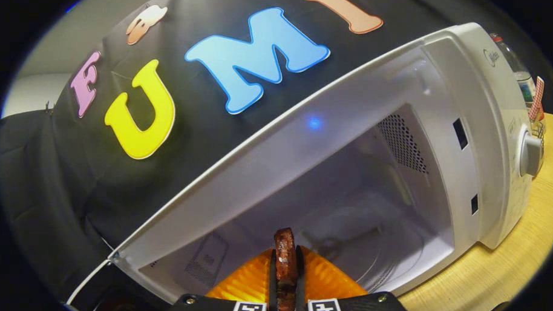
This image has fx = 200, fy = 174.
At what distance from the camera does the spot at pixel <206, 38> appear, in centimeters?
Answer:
48.5 centimeters
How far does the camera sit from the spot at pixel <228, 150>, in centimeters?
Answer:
52.0 centimeters
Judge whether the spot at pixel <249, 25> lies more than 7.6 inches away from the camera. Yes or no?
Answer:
Yes
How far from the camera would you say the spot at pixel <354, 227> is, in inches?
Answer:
10.0 inches
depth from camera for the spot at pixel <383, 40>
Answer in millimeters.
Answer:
445 millimeters
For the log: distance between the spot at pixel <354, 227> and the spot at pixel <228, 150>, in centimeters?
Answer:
38.4 centimeters
